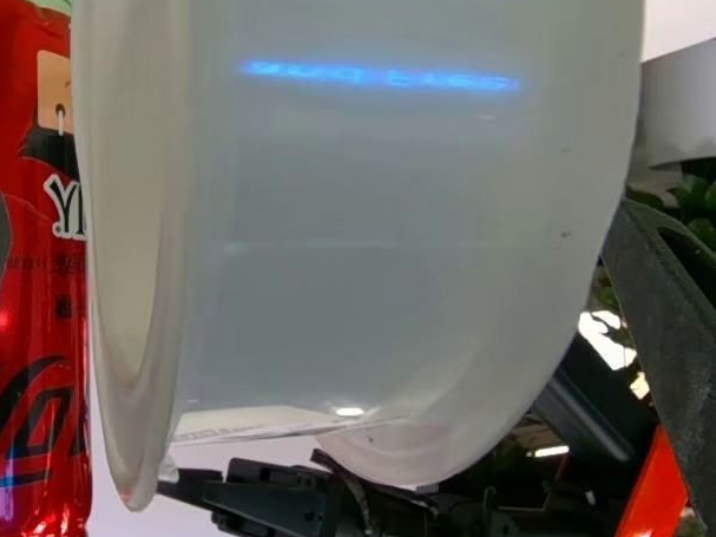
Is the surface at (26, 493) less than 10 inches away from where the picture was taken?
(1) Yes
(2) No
1
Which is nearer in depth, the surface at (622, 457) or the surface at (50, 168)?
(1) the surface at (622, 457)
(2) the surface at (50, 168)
2
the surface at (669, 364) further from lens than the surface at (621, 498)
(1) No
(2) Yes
1
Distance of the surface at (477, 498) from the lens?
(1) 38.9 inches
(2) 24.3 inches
2
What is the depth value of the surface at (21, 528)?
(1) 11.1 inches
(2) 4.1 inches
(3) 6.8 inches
3
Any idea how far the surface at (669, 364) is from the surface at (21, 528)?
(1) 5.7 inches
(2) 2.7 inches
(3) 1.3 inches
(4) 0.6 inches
1
